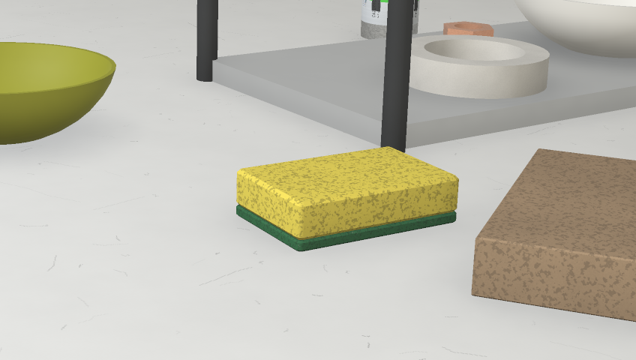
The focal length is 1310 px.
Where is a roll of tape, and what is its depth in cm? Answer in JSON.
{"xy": [476, 73], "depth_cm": 93.4}
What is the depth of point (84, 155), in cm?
83.1
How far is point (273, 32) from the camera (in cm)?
122.9
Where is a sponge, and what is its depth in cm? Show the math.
Pixel: (346, 197)
Edges: (238, 214), (458, 182)
Size in the image = √((458 − 238)² + (214 − 182)²) = 222 px
Actual size ≈ 12.3 cm
Depth = focal length × actual size ÷ size in the image = 1310 × 12.3 ÷ 222 = 72.6 cm
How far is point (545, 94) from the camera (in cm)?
95.8
